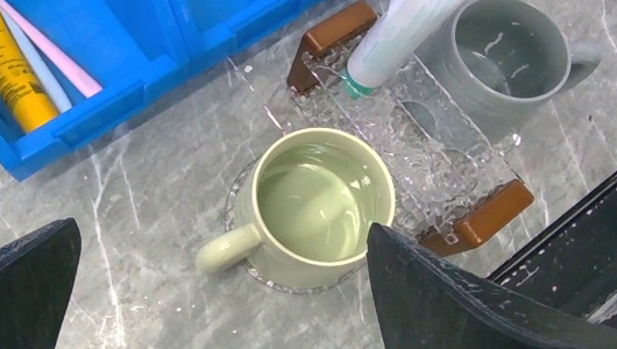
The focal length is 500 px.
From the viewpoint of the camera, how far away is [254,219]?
31.0 centimetres

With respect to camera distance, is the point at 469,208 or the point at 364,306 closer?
the point at 469,208

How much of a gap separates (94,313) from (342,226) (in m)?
0.197

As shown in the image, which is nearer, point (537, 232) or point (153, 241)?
point (153, 241)

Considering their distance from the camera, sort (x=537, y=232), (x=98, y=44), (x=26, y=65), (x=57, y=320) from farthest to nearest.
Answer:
1. (x=537, y=232)
2. (x=98, y=44)
3. (x=26, y=65)
4. (x=57, y=320)

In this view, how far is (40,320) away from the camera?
0.114 m

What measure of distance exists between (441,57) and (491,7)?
2.43 inches

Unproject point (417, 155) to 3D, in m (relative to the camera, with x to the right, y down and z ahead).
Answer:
(0.076, -0.014, 0.369)

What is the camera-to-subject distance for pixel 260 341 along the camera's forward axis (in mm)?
370

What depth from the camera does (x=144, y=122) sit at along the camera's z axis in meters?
0.400

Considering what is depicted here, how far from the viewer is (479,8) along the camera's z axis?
0.400 m

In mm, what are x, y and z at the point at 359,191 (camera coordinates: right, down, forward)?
(36, 12, 378)

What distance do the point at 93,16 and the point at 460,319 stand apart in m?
0.421

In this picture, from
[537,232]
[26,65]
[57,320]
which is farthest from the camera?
[537,232]

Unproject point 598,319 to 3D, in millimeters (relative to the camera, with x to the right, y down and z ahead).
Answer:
(227, 115, 428)

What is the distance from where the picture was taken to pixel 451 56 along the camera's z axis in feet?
1.240

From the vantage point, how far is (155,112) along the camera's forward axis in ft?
1.327

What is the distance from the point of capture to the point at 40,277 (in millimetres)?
113

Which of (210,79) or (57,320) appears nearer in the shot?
(57,320)

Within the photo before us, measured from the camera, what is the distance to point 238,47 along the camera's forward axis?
1.332 ft

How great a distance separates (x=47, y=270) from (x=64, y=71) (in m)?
0.317

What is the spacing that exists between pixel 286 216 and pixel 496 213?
5.90 inches

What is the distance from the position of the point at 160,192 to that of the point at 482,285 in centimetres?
32.1
